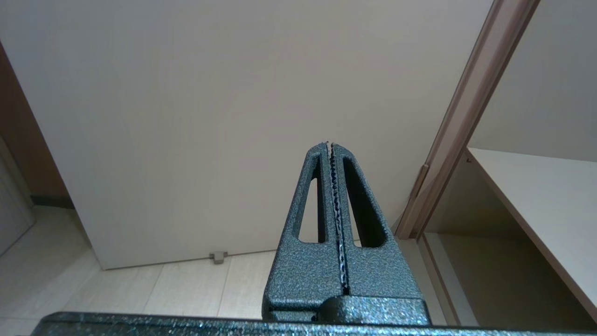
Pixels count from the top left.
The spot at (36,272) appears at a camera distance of 0.84 meters.
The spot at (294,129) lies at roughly 0.71 meters from the camera.
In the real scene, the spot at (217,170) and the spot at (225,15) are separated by 0.34 meters, point to point.
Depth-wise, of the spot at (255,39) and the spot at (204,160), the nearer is the spot at (255,39).
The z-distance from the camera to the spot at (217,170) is 0.73 meters.
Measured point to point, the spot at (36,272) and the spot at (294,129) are 0.83 meters apart.
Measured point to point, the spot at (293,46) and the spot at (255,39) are 0.07 meters apart.
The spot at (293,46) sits 0.59 meters from the camera.
